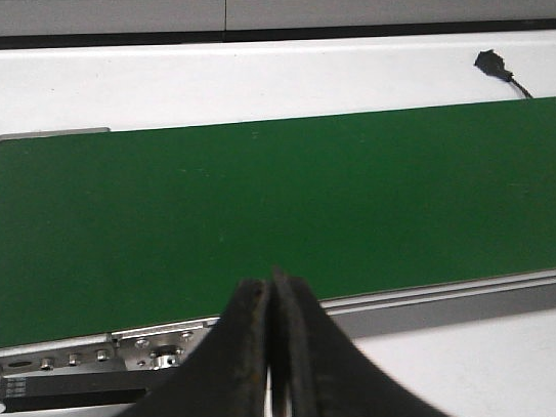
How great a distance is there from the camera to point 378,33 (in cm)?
56.0

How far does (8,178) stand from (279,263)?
18.5cm

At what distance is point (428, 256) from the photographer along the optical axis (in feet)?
1.054

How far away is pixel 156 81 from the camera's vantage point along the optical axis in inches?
19.10

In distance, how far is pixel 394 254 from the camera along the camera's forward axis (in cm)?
32.0

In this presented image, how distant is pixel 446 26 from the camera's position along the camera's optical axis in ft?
1.877

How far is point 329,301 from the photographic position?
0.300 meters

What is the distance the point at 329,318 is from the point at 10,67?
49.1 centimetres

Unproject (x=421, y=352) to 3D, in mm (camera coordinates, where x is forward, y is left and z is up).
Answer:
(357, -100, -101)

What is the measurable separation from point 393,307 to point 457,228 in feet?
0.225

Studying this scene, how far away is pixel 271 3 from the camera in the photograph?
1.655ft

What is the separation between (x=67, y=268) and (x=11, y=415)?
0.100m

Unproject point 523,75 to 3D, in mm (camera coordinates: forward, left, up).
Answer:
(543, -262, 142)

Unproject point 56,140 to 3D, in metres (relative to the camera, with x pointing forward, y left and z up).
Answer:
(0.346, 0.153, 0.047)

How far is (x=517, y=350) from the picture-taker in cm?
36.4

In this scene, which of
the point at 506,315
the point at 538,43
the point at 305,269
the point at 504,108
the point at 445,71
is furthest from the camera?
the point at 538,43

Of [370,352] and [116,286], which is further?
[370,352]

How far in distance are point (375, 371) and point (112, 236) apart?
261 millimetres

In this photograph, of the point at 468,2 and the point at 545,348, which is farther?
the point at 468,2

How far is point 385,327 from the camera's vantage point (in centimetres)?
35.7

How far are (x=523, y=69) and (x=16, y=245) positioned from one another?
20.42 inches

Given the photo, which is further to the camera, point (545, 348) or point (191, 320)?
point (545, 348)

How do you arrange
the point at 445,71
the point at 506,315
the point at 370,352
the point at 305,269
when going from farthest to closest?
the point at 445,71, the point at 506,315, the point at 370,352, the point at 305,269
